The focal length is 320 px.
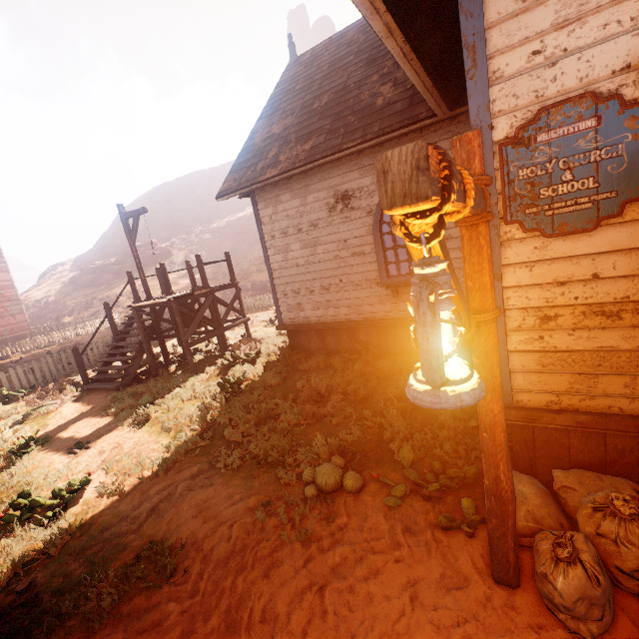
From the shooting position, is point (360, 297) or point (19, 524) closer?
point (19, 524)

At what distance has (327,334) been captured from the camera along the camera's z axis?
918 centimetres

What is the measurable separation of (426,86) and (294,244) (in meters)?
4.97

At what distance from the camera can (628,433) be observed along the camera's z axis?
9.11 feet

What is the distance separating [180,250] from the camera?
2137 inches

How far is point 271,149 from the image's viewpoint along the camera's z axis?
8.87m

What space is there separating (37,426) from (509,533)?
10.2m

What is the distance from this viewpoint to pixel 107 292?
143 ft

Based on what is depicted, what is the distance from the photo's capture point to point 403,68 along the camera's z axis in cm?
396

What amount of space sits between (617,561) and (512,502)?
816 mm

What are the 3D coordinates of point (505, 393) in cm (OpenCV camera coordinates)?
(190, 76, 327)

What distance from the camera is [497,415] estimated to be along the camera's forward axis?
2268 millimetres

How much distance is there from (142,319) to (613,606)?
12.2 metres

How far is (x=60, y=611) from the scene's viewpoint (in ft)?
10.1

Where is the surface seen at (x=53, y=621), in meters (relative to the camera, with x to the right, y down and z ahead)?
(-2.50, 2.84, 3.01)

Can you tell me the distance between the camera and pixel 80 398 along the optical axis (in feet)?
30.7

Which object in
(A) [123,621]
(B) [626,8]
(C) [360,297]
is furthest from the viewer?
(C) [360,297]

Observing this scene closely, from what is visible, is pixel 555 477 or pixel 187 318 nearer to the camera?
pixel 555 477

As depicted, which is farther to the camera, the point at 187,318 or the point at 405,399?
the point at 187,318

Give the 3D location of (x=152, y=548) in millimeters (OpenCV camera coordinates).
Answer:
(-1882, 2579, 3596)

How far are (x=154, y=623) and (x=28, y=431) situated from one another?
748 centimetres

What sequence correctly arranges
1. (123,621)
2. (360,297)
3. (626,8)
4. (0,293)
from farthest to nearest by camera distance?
(0,293) → (360,297) → (123,621) → (626,8)

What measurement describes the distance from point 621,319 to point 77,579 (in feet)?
19.2
